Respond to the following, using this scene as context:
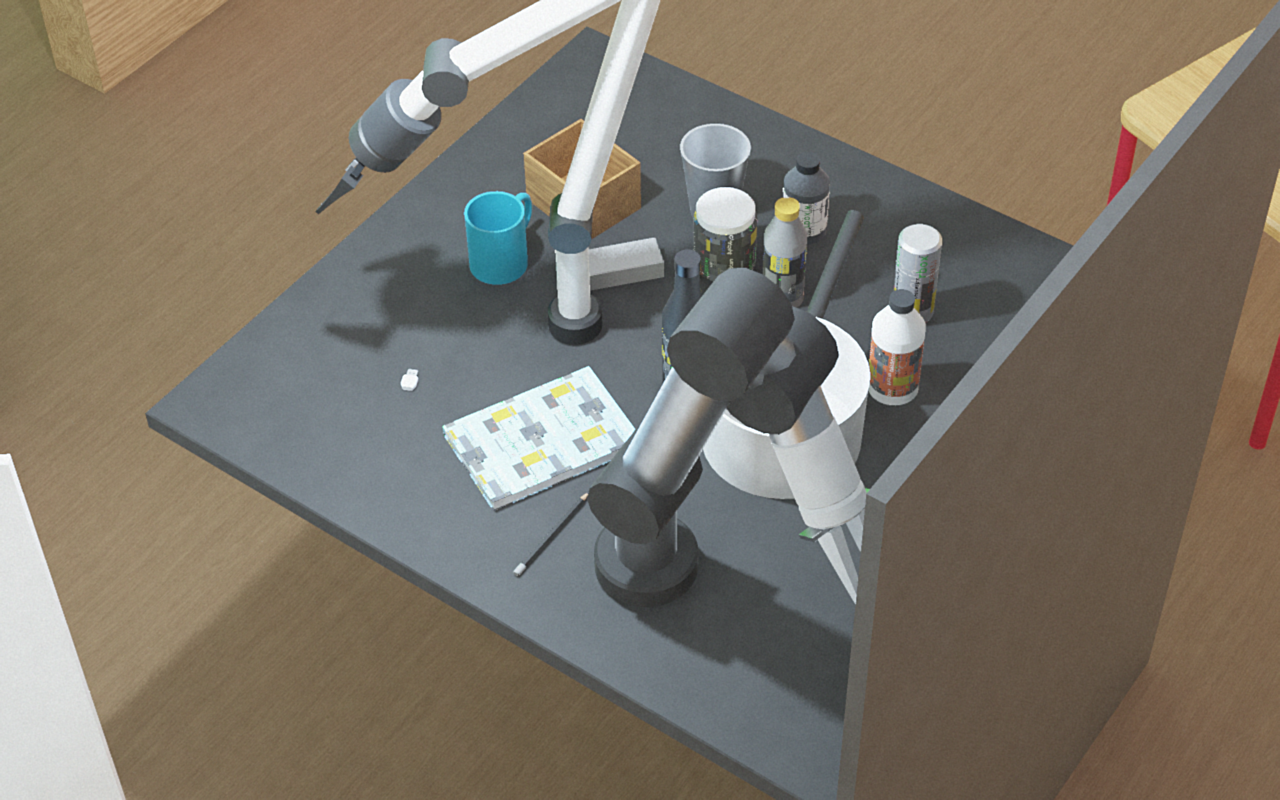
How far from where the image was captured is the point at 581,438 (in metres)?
2.741

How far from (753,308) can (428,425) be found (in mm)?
673

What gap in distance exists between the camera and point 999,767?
2873mm

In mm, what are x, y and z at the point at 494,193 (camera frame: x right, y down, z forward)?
(-187, -265, 2920)

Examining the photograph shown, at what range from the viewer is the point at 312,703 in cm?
342.5

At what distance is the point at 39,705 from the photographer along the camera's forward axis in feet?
9.265

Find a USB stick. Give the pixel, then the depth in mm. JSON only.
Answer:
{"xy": [410, 380], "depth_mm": 2816}

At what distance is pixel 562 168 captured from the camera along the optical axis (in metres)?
3.059

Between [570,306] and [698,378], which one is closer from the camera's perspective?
[698,378]

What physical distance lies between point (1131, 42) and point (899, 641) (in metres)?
2.520

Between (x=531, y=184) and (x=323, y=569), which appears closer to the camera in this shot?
(x=531, y=184)

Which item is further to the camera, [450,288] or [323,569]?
[323,569]

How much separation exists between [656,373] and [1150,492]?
655 mm

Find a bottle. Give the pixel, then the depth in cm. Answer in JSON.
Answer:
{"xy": [896, 350], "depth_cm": 272.0}

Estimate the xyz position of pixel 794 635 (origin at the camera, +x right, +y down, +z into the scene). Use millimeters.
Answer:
(174, 266, 2563)

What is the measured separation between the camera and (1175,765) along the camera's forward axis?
3.335 meters

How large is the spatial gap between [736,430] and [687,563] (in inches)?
6.56

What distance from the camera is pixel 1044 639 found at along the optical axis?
2762mm

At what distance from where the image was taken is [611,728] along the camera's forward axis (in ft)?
11.120
